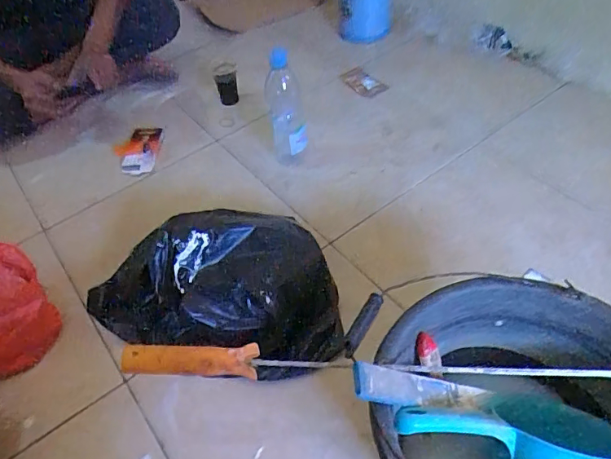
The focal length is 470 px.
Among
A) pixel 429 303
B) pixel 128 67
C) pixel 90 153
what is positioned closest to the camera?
pixel 429 303

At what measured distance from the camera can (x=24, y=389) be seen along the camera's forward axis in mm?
695

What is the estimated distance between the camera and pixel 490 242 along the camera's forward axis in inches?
33.28

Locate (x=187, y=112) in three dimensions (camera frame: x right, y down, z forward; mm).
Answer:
(-299, -298, 1200)

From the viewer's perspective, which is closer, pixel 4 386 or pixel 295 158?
pixel 4 386

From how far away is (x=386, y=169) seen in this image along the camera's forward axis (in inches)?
37.39

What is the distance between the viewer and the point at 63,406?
67.5 cm

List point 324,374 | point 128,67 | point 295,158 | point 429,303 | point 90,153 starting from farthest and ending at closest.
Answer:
point 128,67 > point 90,153 > point 295,158 > point 324,374 > point 429,303

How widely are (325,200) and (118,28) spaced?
662mm

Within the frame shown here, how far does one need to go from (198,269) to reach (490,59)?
86.9 centimetres

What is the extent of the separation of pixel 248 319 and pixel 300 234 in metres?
0.151

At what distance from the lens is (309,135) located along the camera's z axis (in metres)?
0.959

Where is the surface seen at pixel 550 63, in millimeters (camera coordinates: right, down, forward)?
(570, -387, 1102)

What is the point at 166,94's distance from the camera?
1174mm

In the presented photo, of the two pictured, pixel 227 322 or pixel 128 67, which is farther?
pixel 128 67

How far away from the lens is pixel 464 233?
855 mm

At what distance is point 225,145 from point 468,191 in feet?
1.674

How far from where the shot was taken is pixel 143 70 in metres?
1.174

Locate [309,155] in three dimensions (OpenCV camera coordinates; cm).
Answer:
(0.8, -15.4, 98.2)

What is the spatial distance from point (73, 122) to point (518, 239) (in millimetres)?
967

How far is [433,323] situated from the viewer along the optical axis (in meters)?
0.526

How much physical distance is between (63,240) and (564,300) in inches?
35.30

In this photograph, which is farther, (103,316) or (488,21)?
(488,21)
